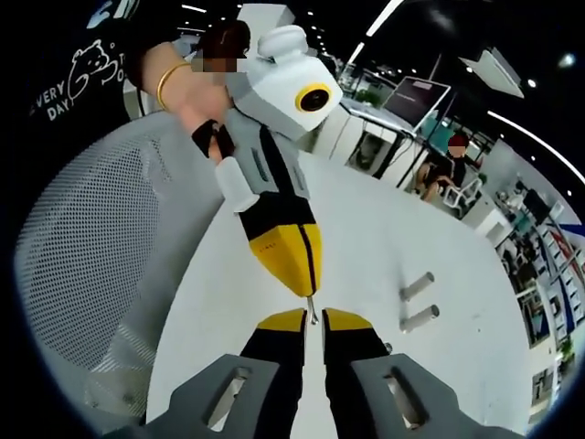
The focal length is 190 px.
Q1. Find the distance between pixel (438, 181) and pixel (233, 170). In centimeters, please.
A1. 234.7 centimeters

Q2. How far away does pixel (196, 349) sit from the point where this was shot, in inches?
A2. 5.7 inches

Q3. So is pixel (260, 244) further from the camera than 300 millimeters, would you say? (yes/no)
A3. no

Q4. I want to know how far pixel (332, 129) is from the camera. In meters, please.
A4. 1.789 meters

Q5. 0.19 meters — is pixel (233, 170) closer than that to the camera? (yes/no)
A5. yes

